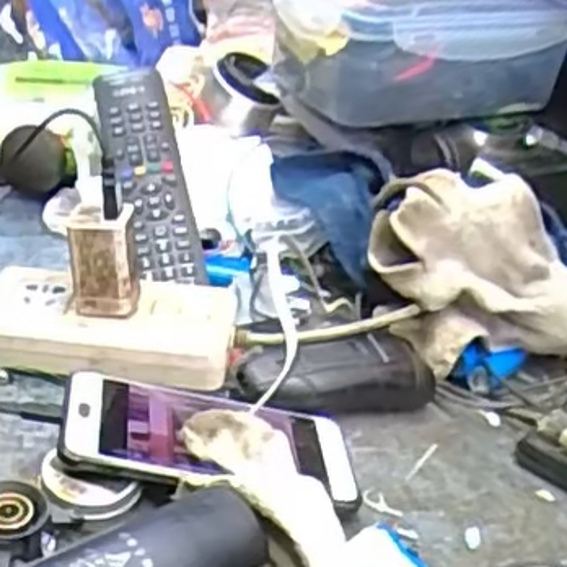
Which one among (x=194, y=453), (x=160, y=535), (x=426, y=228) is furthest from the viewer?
(x=426, y=228)

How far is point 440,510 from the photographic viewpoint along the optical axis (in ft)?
1.757

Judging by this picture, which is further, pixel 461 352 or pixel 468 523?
pixel 461 352

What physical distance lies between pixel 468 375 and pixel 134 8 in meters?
0.452

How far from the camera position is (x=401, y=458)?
0.565 m

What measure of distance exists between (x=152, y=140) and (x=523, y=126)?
0.276 meters

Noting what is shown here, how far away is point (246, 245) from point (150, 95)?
0.410 feet

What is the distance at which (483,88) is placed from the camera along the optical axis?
0.733 meters

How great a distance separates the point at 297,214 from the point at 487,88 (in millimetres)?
176

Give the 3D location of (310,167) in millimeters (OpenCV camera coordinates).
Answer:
(19, -83, 726)

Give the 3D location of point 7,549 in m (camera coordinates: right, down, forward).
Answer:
(-0.124, 0.120, 0.431)

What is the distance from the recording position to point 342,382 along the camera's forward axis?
57.7cm

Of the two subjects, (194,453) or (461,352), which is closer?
(194,453)

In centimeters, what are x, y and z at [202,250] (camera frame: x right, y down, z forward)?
(-5.6, -2.3, 68.7)

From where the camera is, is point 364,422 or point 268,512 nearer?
point 268,512

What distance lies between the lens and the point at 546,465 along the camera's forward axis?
1.846 ft

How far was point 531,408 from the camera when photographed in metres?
0.602

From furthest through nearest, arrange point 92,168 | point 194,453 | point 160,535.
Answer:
point 92,168
point 194,453
point 160,535

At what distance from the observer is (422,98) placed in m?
0.726

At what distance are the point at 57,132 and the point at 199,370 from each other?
0.260m

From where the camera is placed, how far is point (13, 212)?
0.740 m

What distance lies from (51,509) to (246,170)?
34.3 cm

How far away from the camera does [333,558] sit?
44.9 centimetres
